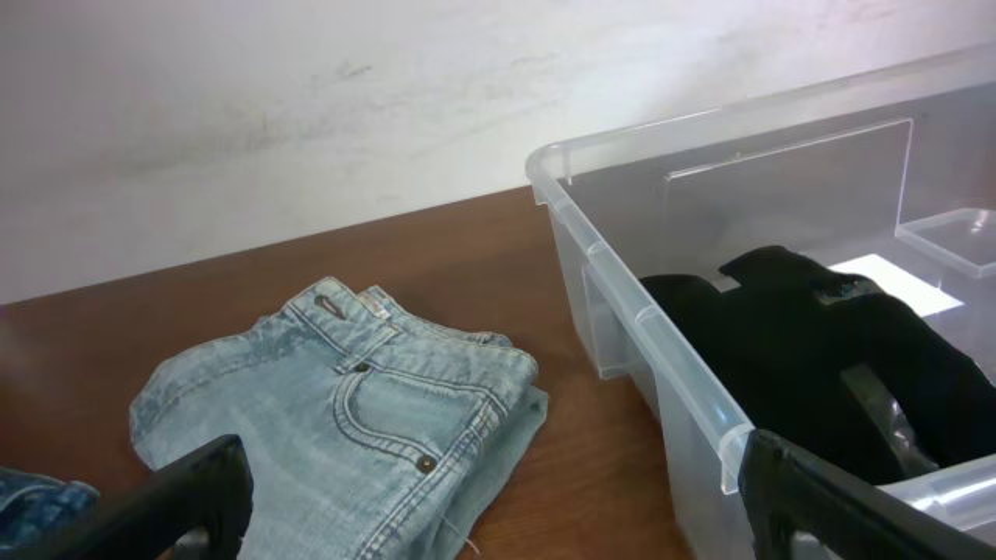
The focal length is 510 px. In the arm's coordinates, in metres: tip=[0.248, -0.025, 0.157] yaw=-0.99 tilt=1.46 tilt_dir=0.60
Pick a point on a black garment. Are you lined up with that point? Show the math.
Black garment: pixel (780, 332)
Going straight down, the gripper lands: below the picture
Offset right in the picture ≈ 0.126 m
Offset up in the picture ≈ 0.140 m
Picture right, in the arm's axes = (cos(yaw), sin(yaw)) = (cos(-0.99), sin(-0.99)) = (0.549, -0.836)
Picture up, in the arm's axes = (-sin(yaw), cos(yaw)) = (0.836, 0.549)
Move = offset right × picture right + offset up × picture up = 0.126 × (0.549, -0.836) + 0.140 × (0.836, 0.549) = (0.186, -0.028) m
Goal = tip + move = (0.248, -0.025) + (0.186, -0.028) = (0.434, -0.053) m
Length of the move = √(0.186² + (-0.028)²) = 0.188 m
Lined up (within 0.02 m)? 0.188 ≥ 0.02, so no
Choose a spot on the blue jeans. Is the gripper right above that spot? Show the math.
Blue jeans: pixel (382, 406)
Going straight down, the gripper lands: below the picture
Offset right in the picture ≈ -0.093 m
Offset up in the picture ≈ 0.151 m
Picture right, in the arm's axes = (cos(yaw), sin(yaw)) = (cos(-0.99), sin(-0.99)) = (0.549, -0.836)
Picture up, in the arm's axes = (-sin(yaw), cos(yaw)) = (0.836, 0.549)
Move = offset right × picture right + offset up × picture up = -0.093 × (0.549, -0.836) + 0.151 × (0.836, 0.549) = (0.075, 0.161) m
Goal = tip + move = (0.248, -0.025) + (0.075, 0.161) = (0.323, 0.136) m
Length of the move = √(0.075² + 0.161²) = 0.178 m
Lined up (within 0.02 m)? 0.178 ≥ 0.02, so no
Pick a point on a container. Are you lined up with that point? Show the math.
Container: pixel (838, 170)
Going straight down, the gripper lands: below the picture
Offset right in the picture ≈ 0.241 m
Offset up in the picture ≈ 0.304 m
Picture right, in the arm's axes = (cos(yaw), sin(yaw)) = (cos(-0.99), sin(-0.99)) = (0.549, -0.836)
Picture up, in the arm's axes = (-sin(yaw), cos(yaw)) = (0.836, 0.549)
Move = offset right × picture right + offset up × picture up = 0.241 × (0.549, -0.836) + 0.304 × (0.836, 0.549) = (0.386, -0.035) m
Goal = tip + move = (0.248, -0.025) + (0.386, -0.035) = (0.634, -0.060) m
Length of the move = √(0.386² + (-0.035)²) = 0.388 m
Lined up (within 0.02 m)? 0.388 ≥ 0.02, so no
